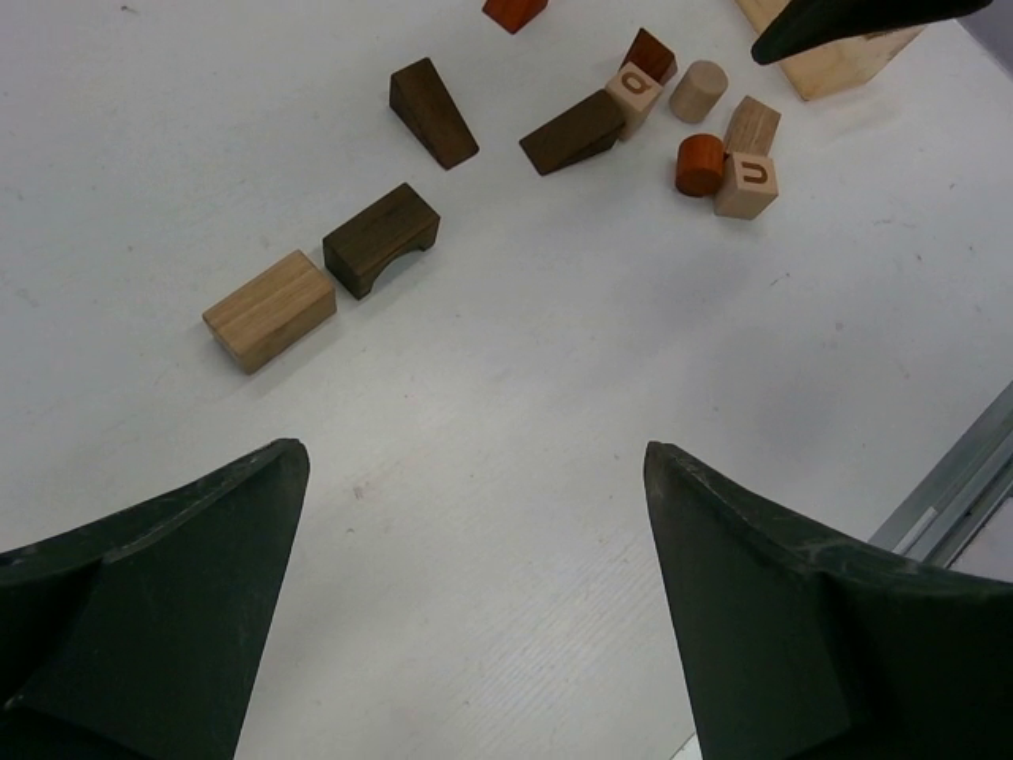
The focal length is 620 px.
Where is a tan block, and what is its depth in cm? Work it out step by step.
Pixel: (269, 307)
Opposite edges: (223, 347), (325, 272)
Size in pixels = sqrt((325 - 223)^2 + (347 - 272)^2) = 127 px
Real size: about 6.2 cm
Distance from the camera = focal length * real size / size in pixels = 620 * 6.2 / 127 = 30.3 cm
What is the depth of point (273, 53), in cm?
39.0
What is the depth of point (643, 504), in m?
0.349
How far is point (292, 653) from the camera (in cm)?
29.1
